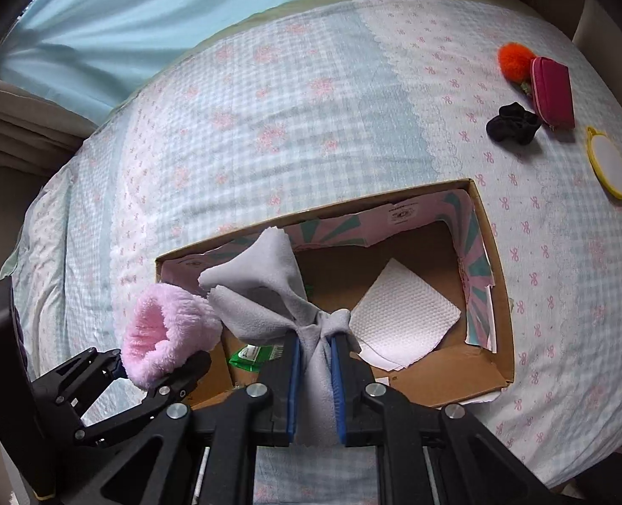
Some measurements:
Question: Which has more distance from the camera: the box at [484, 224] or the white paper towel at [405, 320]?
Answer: the white paper towel

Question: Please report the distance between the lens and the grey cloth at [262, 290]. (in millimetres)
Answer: approx. 115 mm

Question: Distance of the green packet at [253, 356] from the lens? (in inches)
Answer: approx. 9.8 in

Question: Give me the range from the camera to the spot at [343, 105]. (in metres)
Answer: approx. 0.304 m

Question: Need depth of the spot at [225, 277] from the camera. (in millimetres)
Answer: approx. 115 mm

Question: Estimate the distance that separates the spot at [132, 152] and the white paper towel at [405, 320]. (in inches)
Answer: approx. 24.3 in

